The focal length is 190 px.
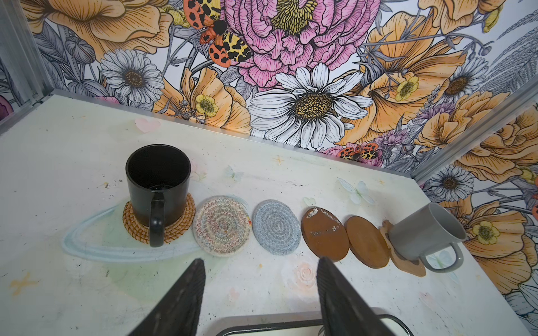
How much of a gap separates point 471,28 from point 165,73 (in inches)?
27.66

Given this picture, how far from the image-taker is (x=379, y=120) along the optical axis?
0.583 metres

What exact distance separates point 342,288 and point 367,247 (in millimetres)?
423

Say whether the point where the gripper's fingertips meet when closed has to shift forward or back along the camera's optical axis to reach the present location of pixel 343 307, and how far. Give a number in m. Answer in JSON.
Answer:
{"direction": "back", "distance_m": 0.027}

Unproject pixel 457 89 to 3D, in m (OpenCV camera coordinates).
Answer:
(0.548, -0.190, 0.527)

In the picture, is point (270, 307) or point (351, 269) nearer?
point (270, 307)

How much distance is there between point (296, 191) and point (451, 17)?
49.0 centimetres

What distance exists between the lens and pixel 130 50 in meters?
0.405

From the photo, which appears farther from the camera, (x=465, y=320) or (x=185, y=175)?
(x=465, y=320)

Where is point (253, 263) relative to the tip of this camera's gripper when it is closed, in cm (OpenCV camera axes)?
(-1.5, 11.1, 22.9)

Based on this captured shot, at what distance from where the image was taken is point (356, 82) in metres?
0.491

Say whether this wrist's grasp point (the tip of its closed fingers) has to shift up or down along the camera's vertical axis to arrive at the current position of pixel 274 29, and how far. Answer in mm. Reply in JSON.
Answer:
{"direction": "up", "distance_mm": 311}

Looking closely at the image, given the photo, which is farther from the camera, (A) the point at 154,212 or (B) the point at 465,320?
(B) the point at 465,320

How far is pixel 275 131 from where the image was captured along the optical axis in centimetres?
58.0

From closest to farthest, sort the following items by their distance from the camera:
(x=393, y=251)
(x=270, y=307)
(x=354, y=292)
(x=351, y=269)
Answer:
1. (x=354, y=292)
2. (x=270, y=307)
3. (x=351, y=269)
4. (x=393, y=251)

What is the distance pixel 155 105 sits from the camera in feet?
1.621

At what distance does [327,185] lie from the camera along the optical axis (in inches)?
20.65

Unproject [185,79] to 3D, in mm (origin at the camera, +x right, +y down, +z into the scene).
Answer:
(-184, -184, 456)

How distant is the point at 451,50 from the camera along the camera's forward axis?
1.494ft

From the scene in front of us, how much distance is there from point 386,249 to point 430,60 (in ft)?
1.457

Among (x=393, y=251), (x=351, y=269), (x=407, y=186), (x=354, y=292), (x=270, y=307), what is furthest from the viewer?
(x=407, y=186)

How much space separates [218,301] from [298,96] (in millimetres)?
451

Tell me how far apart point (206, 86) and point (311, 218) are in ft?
1.257

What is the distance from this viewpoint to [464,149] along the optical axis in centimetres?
64.8

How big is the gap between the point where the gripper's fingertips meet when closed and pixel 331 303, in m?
0.034

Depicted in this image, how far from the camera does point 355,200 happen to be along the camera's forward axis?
1.723 feet

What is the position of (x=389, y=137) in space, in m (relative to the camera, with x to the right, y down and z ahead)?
(0.424, -0.078, 0.630)
